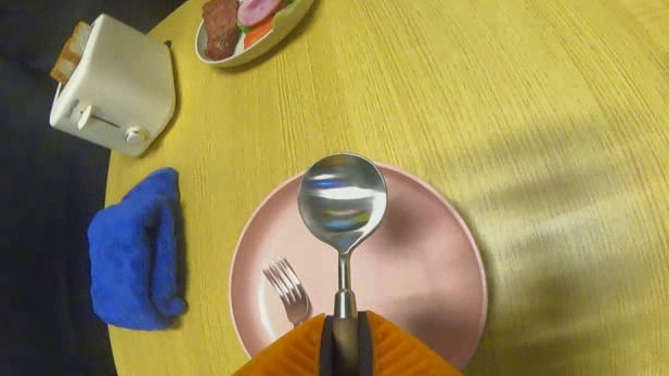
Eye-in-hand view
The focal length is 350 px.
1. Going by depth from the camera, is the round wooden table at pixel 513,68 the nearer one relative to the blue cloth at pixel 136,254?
Yes.
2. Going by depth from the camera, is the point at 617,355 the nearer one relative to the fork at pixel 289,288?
Yes.
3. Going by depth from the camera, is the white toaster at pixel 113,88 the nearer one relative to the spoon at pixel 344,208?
No.
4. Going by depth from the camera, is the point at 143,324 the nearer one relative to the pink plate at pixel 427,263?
No.
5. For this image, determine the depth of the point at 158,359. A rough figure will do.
29 cm.
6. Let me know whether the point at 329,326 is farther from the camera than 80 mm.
Yes.
